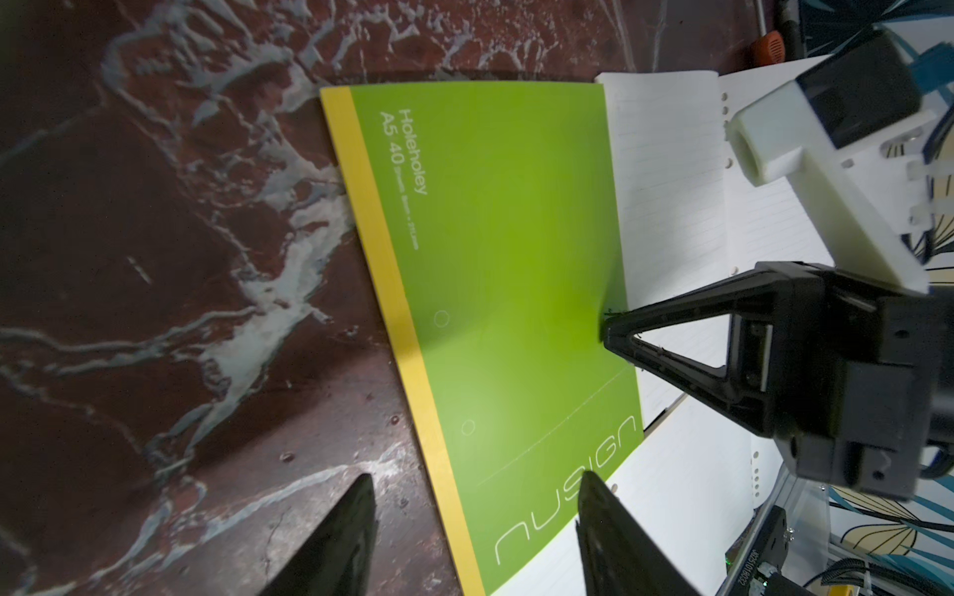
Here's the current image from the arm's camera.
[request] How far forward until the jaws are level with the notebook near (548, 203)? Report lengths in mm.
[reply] 111 millimetres
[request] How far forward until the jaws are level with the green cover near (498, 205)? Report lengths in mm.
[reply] 93 millimetres
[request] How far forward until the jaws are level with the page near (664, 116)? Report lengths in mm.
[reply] 186 millimetres
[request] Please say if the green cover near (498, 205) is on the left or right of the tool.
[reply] right
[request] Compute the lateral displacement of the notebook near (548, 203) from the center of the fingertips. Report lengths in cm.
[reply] right 4 centimetres
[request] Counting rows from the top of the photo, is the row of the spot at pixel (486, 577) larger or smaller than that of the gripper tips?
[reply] larger
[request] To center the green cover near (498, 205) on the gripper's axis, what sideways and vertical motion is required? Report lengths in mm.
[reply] right 11 millimetres and up 53 millimetres
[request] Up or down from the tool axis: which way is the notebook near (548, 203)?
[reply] up
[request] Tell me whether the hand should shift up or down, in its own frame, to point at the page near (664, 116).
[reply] up
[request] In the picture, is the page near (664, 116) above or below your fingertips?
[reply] above
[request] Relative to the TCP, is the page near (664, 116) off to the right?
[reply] yes
